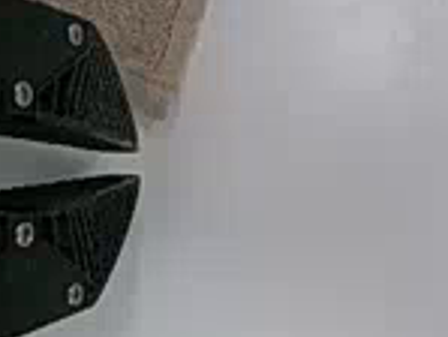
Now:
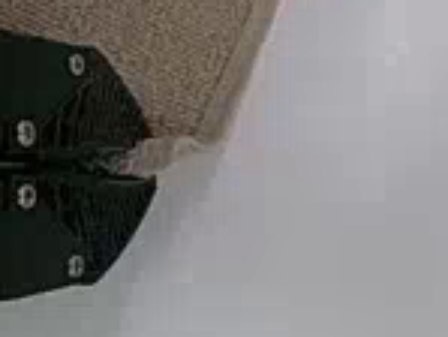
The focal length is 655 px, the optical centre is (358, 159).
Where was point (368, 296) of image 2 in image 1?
[365, 134]
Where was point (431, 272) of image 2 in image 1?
[420, 114]
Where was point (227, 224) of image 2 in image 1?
[231, 69]
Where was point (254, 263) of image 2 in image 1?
[259, 104]
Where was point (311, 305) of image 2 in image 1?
[314, 141]
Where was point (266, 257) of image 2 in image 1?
[269, 98]
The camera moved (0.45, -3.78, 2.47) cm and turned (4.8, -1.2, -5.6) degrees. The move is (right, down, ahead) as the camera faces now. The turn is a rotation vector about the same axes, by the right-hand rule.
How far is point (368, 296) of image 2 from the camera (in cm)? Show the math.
Match in image 1: (365, 134)
Lens distortion: small
Without the rotation = (365, 134) rotated by (-4.8, 1.2, 5.6) degrees = (378, 190)
Shift in y = 190 − 296 = -106 px
Pixels from centre = 190 − 159 = 31 px
Depth = (focal length × move down − pixels from centre × move ahead) ÷ shift = (655 × (-3.78) − 31 × 2.47) ÷ (-106) = (-2475.9 − 76.57) ÷ (-106) = -2552.47 ÷ (-106) = 24.1 cm
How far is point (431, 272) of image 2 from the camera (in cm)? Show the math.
Match in image 1: (420, 114)
Lens distortion: small
Without the rotation = (420, 114) rotated by (-4.8, 1.2, 5.6) degrees = (435, 176)
Shift in y = 176 − 272 = -96 px
Pixels from centre = 176 − 159 = 17 px
Depth = (focal length × move down − pixels from centre × move ahead) ÷ shift = (655 × (-3.78) − 17 × 2.47) ÷ (-96) = (-2475.9 − 41.99) ÷ (-96) = -2517.89 ÷ (-96) = 26.2 cm
